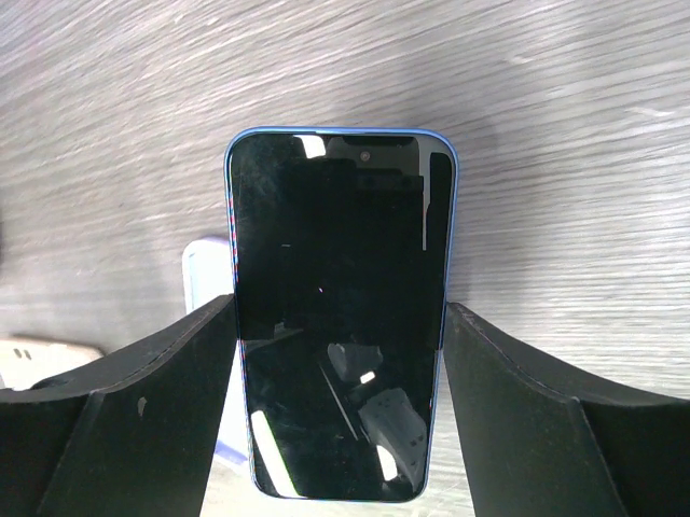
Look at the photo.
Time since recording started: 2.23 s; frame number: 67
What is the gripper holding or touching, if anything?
A smartphone with blue edges

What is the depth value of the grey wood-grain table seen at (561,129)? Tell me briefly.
I'd estimate 0.153 m.

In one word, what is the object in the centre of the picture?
Smartphone

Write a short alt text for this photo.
A smartphone with a dark screen and blue edges sits between two black gripper fingers above a grey wood-grain surface.

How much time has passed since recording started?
2.23 s

